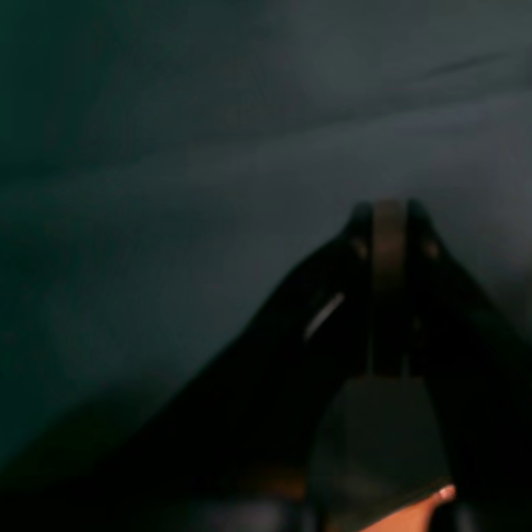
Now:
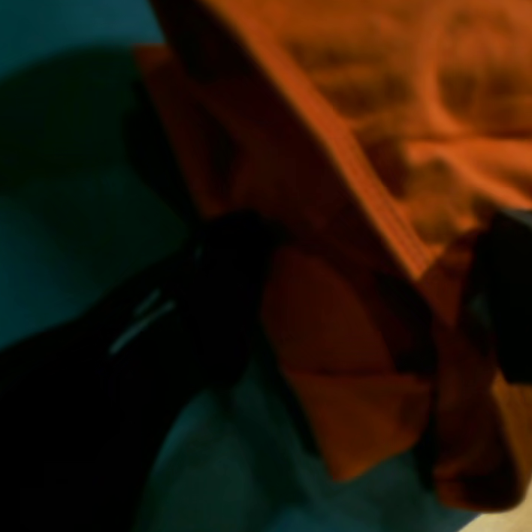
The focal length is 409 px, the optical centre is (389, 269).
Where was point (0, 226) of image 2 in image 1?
out of view
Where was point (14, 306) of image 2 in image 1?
out of view
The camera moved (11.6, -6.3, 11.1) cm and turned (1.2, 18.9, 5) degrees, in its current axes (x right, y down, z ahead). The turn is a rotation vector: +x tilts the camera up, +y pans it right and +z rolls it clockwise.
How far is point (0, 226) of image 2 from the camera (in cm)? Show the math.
Match in image 1: out of view, so can't triangulate
Depth by eye ≈ 9.5 cm
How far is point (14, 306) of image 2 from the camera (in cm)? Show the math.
Match in image 1: out of view, so can't triangulate
Depth by eye ≈ 9.6 cm
